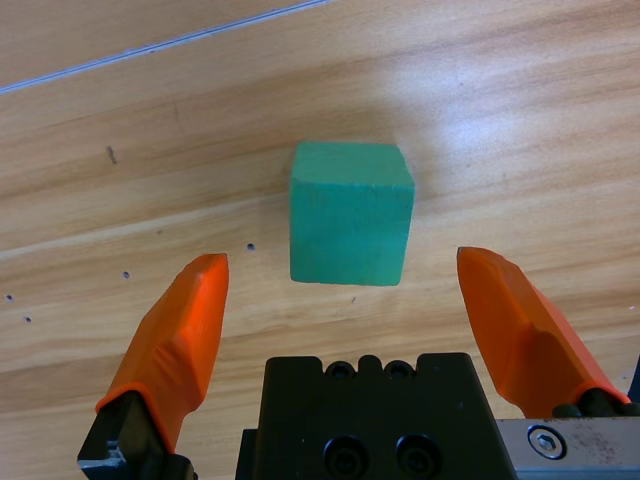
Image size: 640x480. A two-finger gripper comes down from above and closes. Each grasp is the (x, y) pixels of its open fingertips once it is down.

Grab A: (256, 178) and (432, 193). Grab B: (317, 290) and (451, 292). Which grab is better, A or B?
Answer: A

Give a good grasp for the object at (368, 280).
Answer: [[267, 195], [421, 201]]

